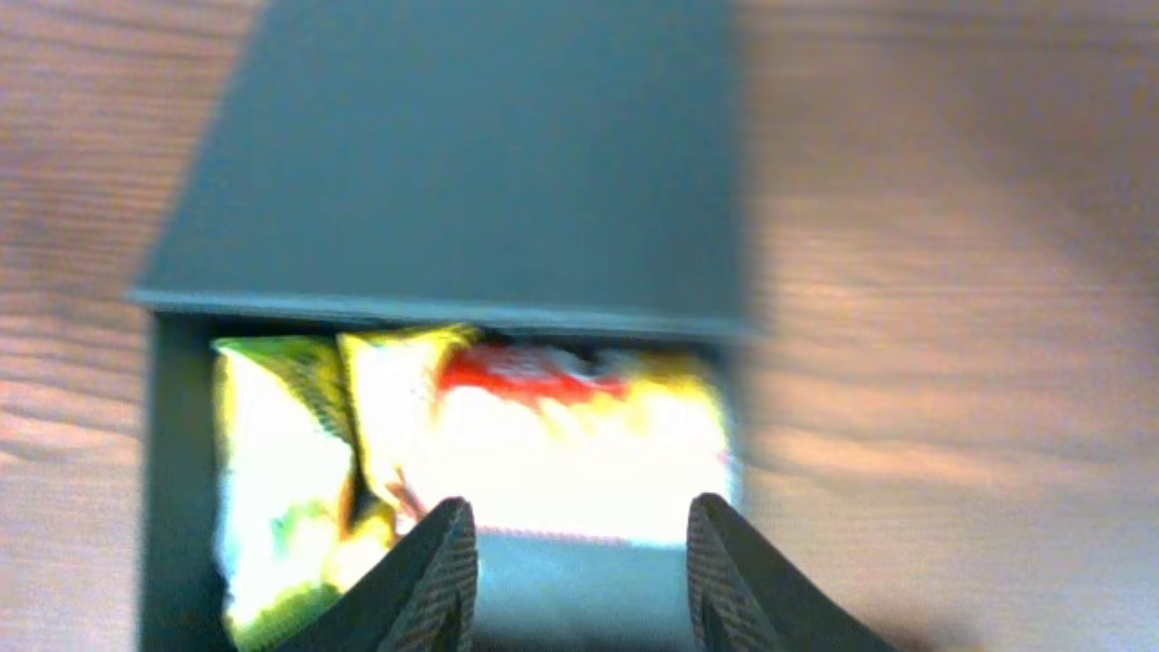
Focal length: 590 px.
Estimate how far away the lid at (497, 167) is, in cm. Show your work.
Real size: about 19.4 cm
Opposite edges: (194, 167), (736, 167)
Size in pixels = 736 - 194 = 542 px
Depth = focal length * real size / size in pixels = 590 * 19.4 / 542 = 21.1 cm
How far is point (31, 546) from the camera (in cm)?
27.9
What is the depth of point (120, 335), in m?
0.275
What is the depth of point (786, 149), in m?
0.256
